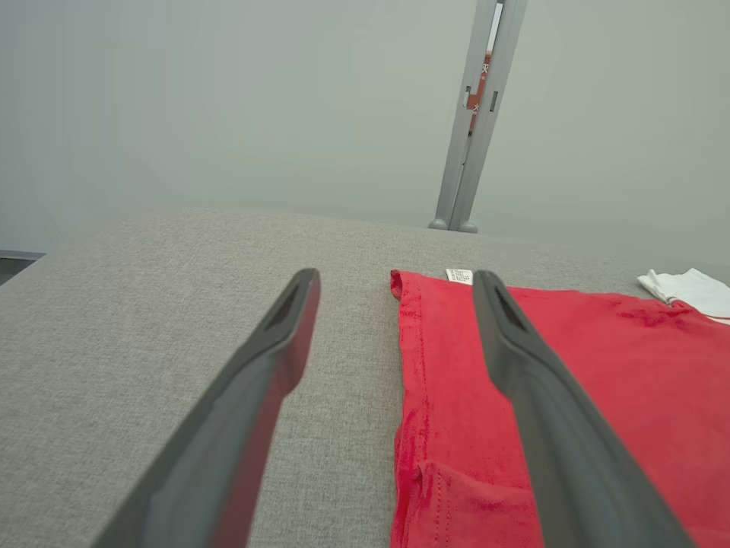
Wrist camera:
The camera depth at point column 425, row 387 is 22.0 cm.
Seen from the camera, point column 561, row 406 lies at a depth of 6.4 cm.
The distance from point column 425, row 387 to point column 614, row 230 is 78.4 cm.
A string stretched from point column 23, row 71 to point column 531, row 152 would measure 93.0 cm.
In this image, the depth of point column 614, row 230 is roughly 78.6 cm.
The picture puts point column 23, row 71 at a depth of 63.5 cm.
